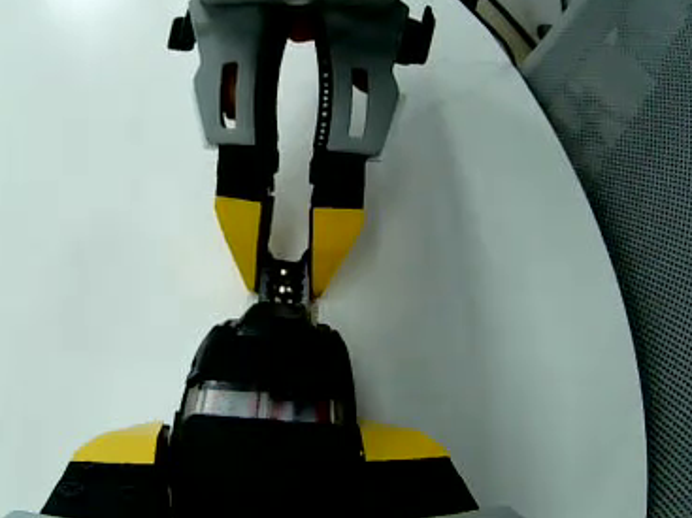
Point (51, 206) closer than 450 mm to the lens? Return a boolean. True
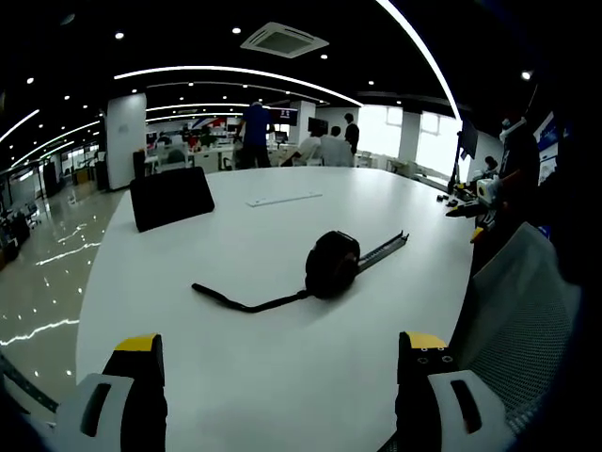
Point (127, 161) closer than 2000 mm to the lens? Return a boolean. False
